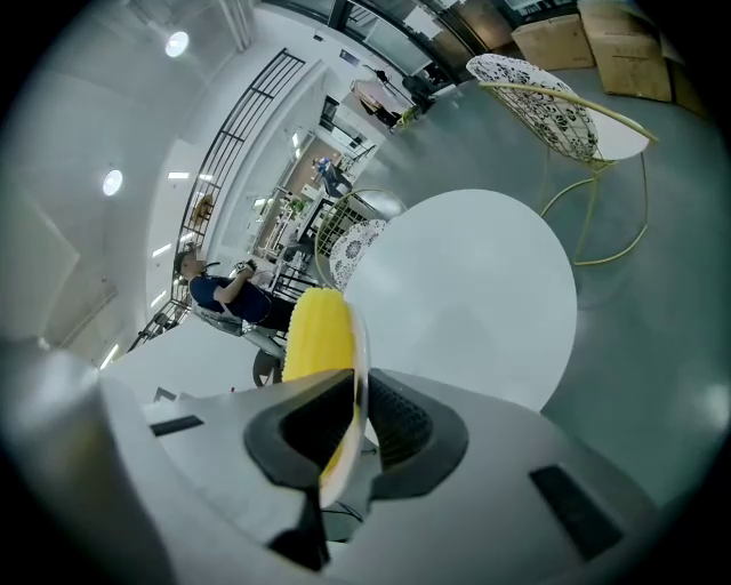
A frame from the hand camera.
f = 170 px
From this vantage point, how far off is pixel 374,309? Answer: 386 mm
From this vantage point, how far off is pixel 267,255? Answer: 4360 mm
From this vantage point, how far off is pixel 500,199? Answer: 213 mm
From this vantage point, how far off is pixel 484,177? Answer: 1033 mm
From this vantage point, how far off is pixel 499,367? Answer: 150 mm
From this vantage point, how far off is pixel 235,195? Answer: 3387 mm
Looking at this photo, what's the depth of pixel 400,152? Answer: 2608 mm
